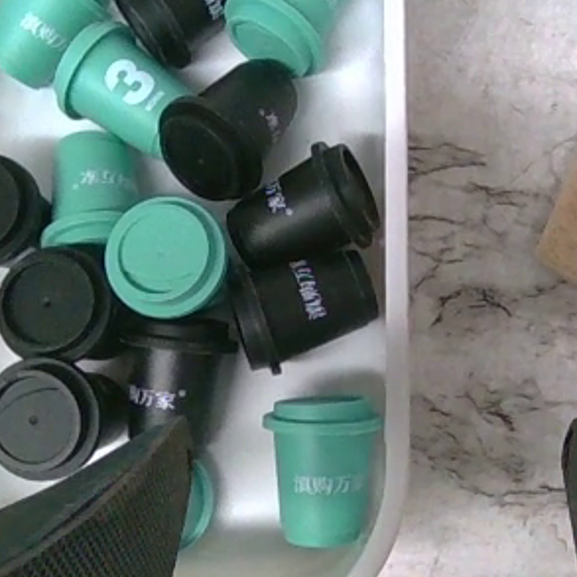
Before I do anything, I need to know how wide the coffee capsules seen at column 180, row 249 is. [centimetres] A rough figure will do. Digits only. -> 4
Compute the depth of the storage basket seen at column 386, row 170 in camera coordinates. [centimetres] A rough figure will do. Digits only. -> 20
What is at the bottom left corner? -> It's a dark, textured gripper finger.
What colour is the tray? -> White
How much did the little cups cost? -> I can't tell from the photo what they cost.
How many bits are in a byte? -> Eight bits
